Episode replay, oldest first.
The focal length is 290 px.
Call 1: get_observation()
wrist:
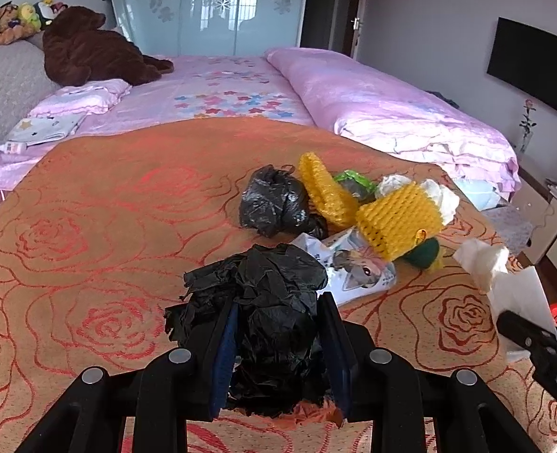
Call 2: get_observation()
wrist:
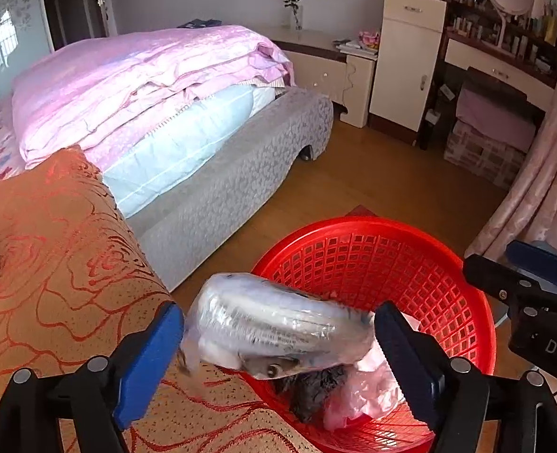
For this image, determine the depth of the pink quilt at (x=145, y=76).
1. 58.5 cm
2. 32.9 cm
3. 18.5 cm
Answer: 1.
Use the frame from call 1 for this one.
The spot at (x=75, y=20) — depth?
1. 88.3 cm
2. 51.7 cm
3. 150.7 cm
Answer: 1.
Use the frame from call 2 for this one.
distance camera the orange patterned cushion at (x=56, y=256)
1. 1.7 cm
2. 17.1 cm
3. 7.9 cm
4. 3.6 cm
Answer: 2.
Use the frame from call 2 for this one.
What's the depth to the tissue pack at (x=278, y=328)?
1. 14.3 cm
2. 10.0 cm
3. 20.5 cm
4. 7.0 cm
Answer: 2.
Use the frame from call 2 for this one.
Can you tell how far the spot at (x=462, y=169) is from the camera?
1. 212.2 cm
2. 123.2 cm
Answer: 2.
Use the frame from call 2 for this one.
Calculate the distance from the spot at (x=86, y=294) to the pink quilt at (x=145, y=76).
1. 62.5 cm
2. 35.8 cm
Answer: 1.
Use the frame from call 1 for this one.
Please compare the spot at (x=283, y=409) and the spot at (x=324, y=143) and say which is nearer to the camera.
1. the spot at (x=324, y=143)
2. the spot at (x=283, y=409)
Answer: 2.
